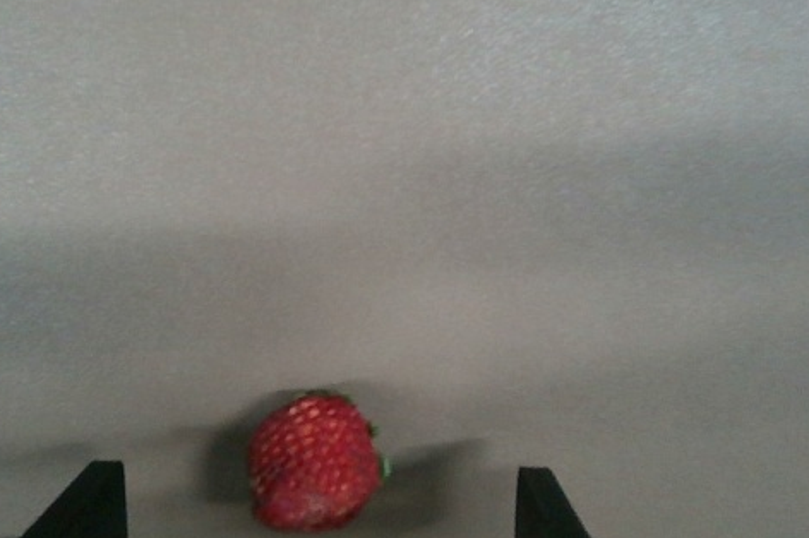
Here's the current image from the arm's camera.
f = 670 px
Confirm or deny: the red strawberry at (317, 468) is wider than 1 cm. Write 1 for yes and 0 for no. 1
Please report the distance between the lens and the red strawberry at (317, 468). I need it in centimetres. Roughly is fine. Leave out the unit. 14
